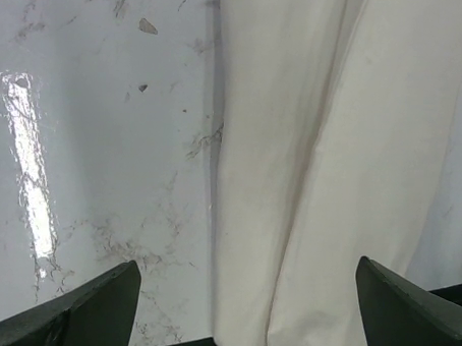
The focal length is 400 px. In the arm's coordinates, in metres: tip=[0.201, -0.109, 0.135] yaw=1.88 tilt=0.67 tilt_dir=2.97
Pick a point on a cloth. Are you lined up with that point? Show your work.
Cloth: pixel (344, 63)
Where the gripper would land, going straight down: (180, 196)
Gap right in the image ≈ 0.116 m
Gap up in the image ≈ 0.085 m
Image right, in the arm's axes = (cos(yaw), sin(yaw)) = (cos(1.88), sin(1.88)) = (-0.304, 0.953)
Image up, in the arm's axes = (-sin(yaw), cos(yaw)) = (-0.953, -0.304)
Move = gap right × image right + gap up × image up = 0.116 × (-0.304, 0.953) + 0.085 × (-0.953, -0.304) = (-0.116, 0.085) m
Goal = tip + move = (0.201, -0.109) + (-0.116, 0.085) = (0.085, -0.024) m
Length of the move = √((-0.116)² + 0.085²) = 0.144 m
Lined up (within 0.02 m)? 0.144 ≥ 0.02, so no
